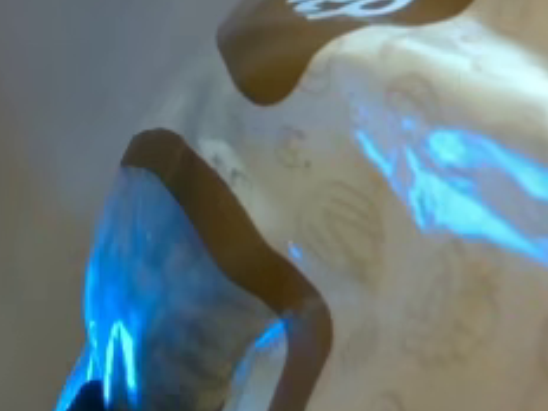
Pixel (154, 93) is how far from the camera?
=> 0.21 m
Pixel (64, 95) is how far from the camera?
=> 0.21 m
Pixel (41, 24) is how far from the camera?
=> 0.20 m
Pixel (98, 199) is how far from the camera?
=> 0.22 m
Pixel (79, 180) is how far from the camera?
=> 0.22 m
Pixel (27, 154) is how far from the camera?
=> 0.22 m
